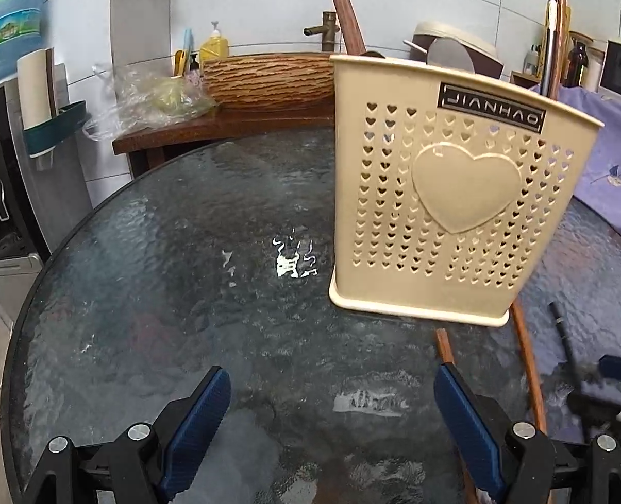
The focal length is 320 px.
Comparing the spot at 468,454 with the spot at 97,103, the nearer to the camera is the spot at 468,454.
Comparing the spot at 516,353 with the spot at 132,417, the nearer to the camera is the spot at 132,417.
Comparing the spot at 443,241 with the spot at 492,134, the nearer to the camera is the spot at 492,134.
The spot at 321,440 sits 140 mm from the camera.
